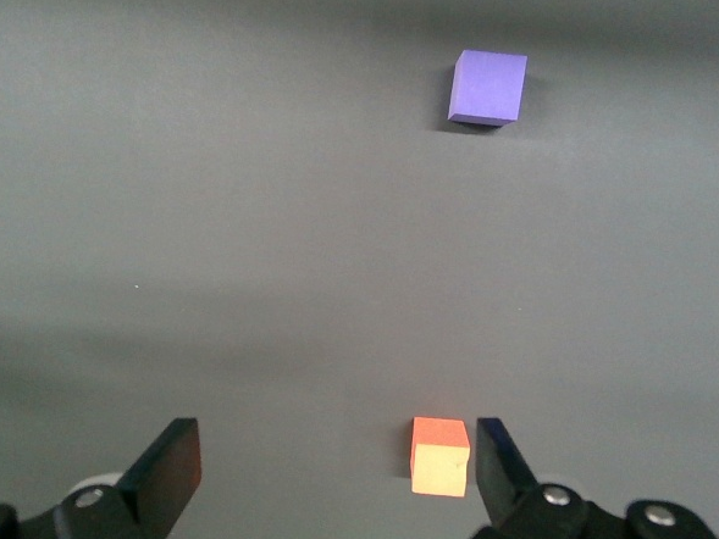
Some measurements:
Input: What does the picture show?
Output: Two black gripper fingers are above a plain grey surface holding a purple block and an orange block.
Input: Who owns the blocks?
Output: Can't tell from the photo.
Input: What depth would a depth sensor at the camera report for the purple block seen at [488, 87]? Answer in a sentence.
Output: I'd say 45.8 cm.
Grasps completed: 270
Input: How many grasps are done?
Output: 270 grasps have been completed.
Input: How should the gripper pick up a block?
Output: Grip it gently by opposite sides.
